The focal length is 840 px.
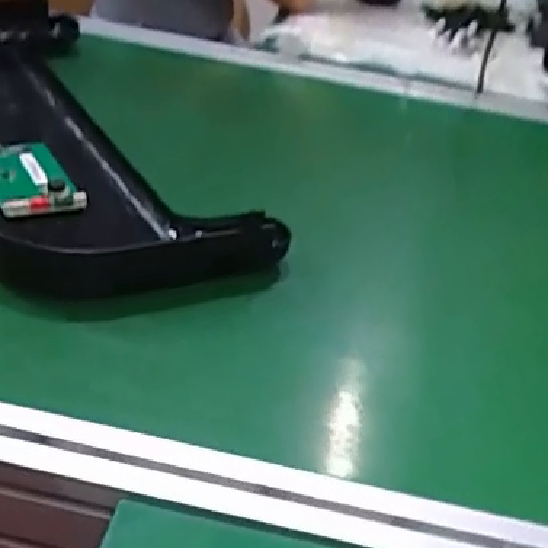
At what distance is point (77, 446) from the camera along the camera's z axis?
0.423 meters

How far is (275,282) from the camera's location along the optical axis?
570mm

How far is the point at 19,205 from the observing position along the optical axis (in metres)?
0.608

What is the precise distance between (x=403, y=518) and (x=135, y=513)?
0.134 metres

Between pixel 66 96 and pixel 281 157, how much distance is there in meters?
0.354

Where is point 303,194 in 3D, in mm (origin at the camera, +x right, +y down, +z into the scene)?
(39, -109, 1154)

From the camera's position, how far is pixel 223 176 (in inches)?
43.40

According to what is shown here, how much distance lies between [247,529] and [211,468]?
0.044 metres

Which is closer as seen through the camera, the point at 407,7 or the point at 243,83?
the point at 243,83

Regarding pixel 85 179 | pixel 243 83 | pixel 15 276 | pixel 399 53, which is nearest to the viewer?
pixel 15 276

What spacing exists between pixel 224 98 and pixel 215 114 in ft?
0.096

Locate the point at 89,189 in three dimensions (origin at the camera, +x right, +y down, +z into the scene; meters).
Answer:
(-0.149, -0.068, 0.671)

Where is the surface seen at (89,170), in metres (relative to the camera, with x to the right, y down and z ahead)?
(-0.150, -0.084, 0.676)

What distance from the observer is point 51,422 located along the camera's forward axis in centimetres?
43.6

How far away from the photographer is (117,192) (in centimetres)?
65.8

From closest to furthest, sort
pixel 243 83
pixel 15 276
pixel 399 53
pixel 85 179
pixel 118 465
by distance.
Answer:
pixel 118 465 < pixel 15 276 < pixel 85 179 < pixel 243 83 < pixel 399 53

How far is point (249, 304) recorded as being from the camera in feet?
1.780

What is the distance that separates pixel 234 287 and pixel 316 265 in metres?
0.129

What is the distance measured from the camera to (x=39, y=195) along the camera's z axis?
63.0 centimetres

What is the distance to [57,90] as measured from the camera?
31.33 inches

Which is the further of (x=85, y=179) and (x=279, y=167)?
(x=279, y=167)

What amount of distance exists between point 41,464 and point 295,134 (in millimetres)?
678

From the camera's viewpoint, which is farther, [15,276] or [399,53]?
[399,53]
